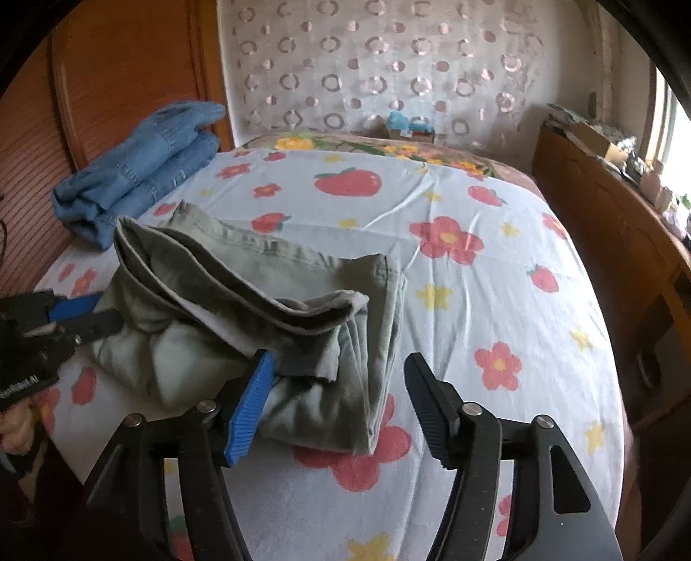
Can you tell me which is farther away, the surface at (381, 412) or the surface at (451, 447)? The surface at (381, 412) sits farther back.
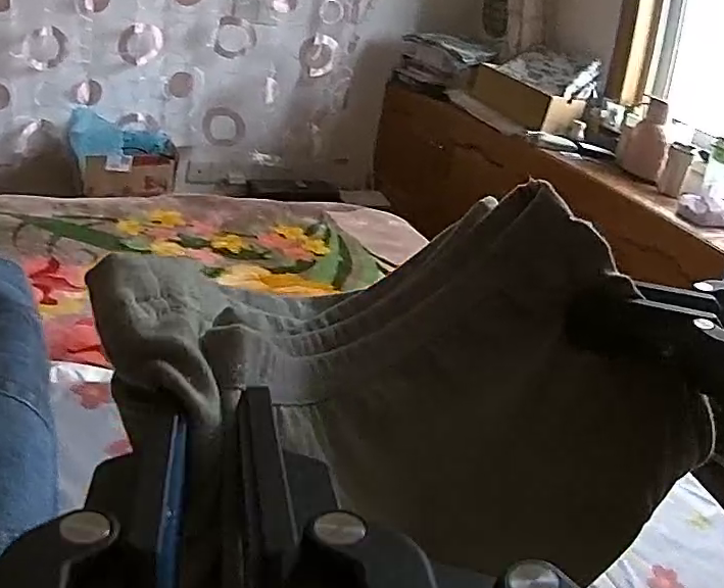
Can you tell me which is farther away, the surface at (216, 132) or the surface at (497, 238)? The surface at (216, 132) sits farther back.
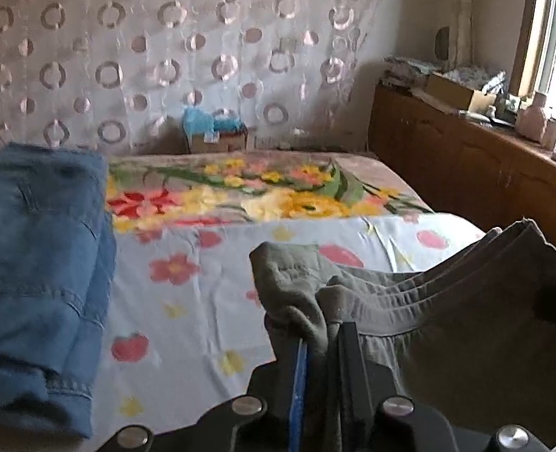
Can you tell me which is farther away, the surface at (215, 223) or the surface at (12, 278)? The surface at (215, 223) sits farther back.
